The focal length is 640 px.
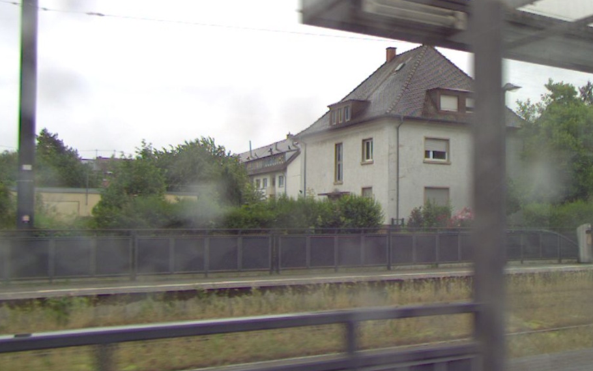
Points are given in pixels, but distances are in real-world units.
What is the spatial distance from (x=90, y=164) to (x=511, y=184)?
1337 inches

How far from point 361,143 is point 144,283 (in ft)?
98.5

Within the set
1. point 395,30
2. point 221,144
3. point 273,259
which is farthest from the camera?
point 221,144

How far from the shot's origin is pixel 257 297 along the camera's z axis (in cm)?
1088

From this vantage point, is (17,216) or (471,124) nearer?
(17,216)

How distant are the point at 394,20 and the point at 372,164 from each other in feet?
112

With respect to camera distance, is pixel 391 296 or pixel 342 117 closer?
pixel 391 296

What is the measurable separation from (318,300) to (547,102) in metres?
30.7

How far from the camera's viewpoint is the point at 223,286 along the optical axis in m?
10.7

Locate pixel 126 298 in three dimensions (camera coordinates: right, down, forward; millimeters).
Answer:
(-2584, 1675, 10091)

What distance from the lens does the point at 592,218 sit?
26.8 meters

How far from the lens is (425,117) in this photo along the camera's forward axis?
3737 cm

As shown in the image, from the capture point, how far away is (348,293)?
38.1ft

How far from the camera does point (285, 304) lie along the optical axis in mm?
10358

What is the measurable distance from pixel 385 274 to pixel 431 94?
92.6ft

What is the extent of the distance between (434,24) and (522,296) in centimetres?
809

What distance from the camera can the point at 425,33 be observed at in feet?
13.0

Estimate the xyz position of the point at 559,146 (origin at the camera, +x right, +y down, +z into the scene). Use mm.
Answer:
(13318, -1920, 31463)

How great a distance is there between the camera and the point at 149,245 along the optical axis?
12665mm

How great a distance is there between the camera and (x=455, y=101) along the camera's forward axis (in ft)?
129

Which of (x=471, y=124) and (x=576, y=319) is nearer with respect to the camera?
(x=576, y=319)

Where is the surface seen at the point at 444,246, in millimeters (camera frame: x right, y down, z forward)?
(3735, 1476, 15796)

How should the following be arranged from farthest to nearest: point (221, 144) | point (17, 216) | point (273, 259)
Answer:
1. point (221, 144)
2. point (17, 216)
3. point (273, 259)
